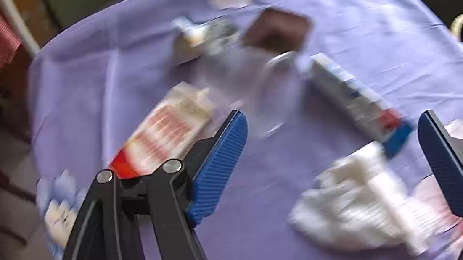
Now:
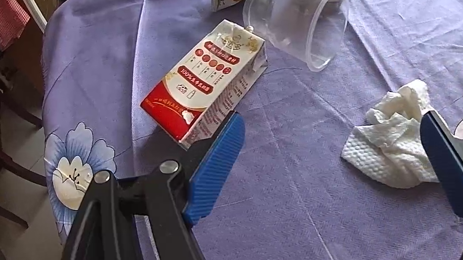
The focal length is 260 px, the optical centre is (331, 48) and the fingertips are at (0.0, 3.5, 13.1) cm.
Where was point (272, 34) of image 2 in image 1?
[226, 96]
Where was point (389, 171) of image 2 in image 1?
[337, 235]
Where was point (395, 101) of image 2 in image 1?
[345, 168]
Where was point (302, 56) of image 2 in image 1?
[253, 121]
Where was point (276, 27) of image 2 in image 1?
[229, 89]
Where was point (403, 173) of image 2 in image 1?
[351, 238]
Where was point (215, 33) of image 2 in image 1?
[171, 97]
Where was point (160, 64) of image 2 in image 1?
[127, 123]
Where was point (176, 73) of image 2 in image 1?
[137, 138]
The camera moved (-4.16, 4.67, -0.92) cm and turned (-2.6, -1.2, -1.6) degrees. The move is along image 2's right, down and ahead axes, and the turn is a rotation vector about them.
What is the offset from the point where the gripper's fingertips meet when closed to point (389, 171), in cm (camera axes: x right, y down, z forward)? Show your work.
Match in image 1: (337, 235)
Lens distortion: too large to triangulate
Depth by eye ≈ 18.3 cm
Right of the camera ≈ 4.5 cm
Down from the camera ≈ 9.7 cm
From the fingertips = (right, down, depth) - fingertips = (4.5, 9.7, 18.3) - (0.0, 3.5, 13.1) = (4.5, 6.2, 5.2) cm
Would closing now pinch that exact spot? no
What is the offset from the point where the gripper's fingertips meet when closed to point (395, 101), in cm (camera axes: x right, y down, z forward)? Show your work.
Match in image 1: (345, 168)
Lens distortion: too large to triangulate
Depth by eye ≈ 21.5 cm
Right of the camera ≈ 5.5 cm
Down from the camera ≈ 4.6 cm
From the fingertips = (right, down, depth) - fingertips = (5.5, 4.6, 21.5) - (0.0, 3.5, 13.1) = (5.5, 1.1, 8.4) cm
Would closing now pinch that exact spot? no
